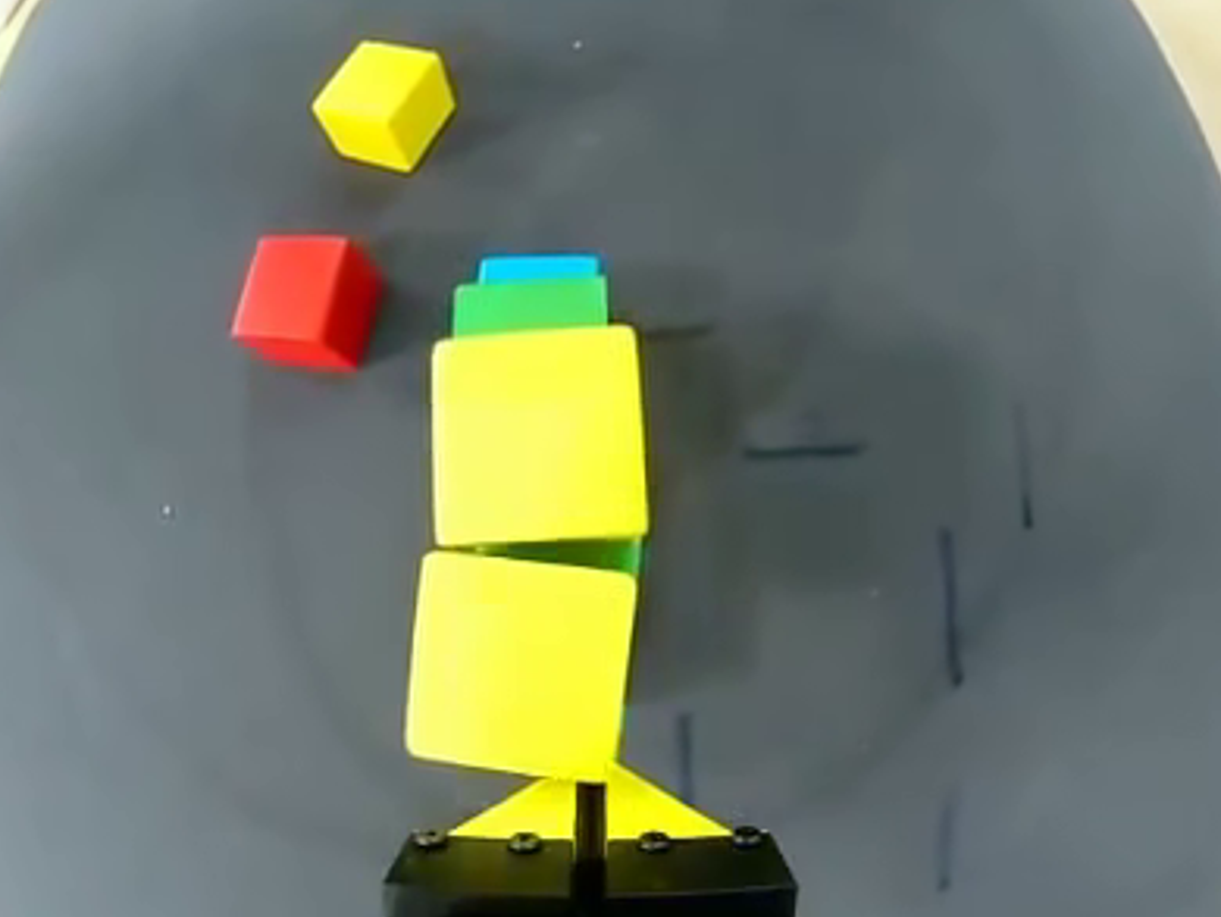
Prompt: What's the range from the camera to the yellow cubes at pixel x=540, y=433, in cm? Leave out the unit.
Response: 9.1

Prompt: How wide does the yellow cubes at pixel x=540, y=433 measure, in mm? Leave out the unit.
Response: 30

